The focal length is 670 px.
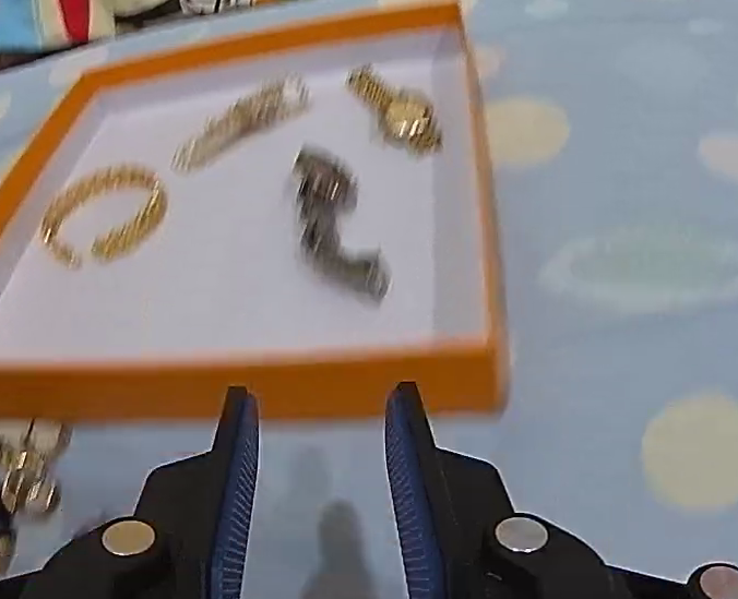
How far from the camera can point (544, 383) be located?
0.187 meters

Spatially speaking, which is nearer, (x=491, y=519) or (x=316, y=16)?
(x=491, y=519)

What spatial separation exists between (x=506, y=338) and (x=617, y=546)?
68 millimetres

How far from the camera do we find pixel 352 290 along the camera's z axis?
22.6cm

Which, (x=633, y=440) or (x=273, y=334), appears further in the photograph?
(x=273, y=334)

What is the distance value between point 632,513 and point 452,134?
0.171 m

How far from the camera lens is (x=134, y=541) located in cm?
7.4

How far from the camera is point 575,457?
0.556 ft

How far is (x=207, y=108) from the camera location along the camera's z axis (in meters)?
0.329

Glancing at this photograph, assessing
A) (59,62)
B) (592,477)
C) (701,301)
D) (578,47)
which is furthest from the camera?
(59,62)

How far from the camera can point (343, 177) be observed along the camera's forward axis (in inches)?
10.04

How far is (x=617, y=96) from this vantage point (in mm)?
268

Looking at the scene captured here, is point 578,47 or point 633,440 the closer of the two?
point 633,440

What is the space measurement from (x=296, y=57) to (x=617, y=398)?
23.1 cm

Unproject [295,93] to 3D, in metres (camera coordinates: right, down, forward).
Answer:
(-0.034, -0.096, 0.304)

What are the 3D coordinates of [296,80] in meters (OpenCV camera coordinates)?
(-0.033, -0.102, 0.304)

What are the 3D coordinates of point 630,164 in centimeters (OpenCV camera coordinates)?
(9.9, -4.9, 23.8)

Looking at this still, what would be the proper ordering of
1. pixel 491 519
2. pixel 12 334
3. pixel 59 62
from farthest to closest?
pixel 59 62
pixel 12 334
pixel 491 519

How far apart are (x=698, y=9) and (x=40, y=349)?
0.352m

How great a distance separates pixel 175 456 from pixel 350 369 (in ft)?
0.217

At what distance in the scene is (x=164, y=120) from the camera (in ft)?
1.087

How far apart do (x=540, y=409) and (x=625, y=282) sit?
0.174 ft

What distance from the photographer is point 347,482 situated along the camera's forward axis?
0.179 metres
